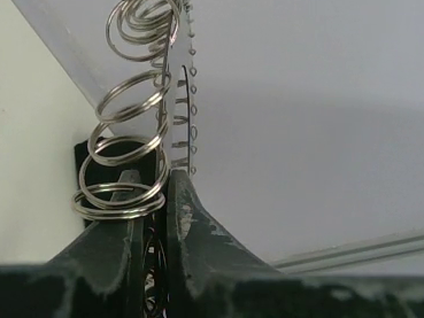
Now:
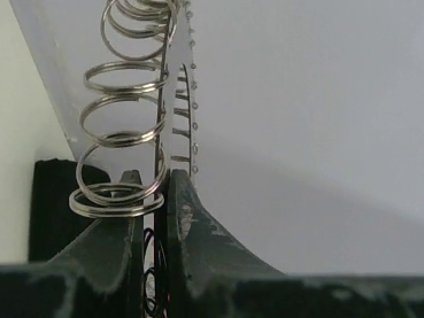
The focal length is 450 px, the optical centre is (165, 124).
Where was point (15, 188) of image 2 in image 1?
[58, 173]
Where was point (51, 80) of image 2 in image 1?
[72, 68]
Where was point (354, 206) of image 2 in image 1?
[411, 118]
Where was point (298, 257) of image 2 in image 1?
[367, 187]
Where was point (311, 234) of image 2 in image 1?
[374, 159]
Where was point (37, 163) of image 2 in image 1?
[75, 147]
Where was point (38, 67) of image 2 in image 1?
[57, 57]
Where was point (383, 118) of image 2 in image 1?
[415, 15]
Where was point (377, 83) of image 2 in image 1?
out of view
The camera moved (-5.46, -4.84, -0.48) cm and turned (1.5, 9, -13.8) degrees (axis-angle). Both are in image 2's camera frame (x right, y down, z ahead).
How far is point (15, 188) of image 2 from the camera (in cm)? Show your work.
Match in image 1: (58, 173)
Lens distortion: small
Without the rotation = (58, 173) rotated by (-1.5, -9, 13.8) degrees = (-31, 151)
Shift in x = -31 - 15 = -46 px
Pixels from centre = -31 - 165 = -196 px
Depth = (focal length * move right - pixels from centre * move ahead) / shift = (450 * (-5.46) - (-196) * (-0.48)) / (-46) = (-2457 - 94.08) / (-46) = -2551.08 / (-46) = 55.5 cm
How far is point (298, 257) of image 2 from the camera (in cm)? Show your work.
Match in image 1: (367, 187)
Lens distortion: small
Without the rotation = (367, 187) rotated by (-1.5, -9, 13.8) degrees = (268, 231)
Shift in x = 268 - 298 = -30 px
Pixels from centre = 268 - 165 = 103 px
Depth = (focal length * move right - pixels from centre * move ahead) / shift = (450 * (-5.46) - 103 * (-0.48)) / (-30) = (-2457 - (-49.44)) / (-30) = -2407.56 / (-30) = 80.3 cm
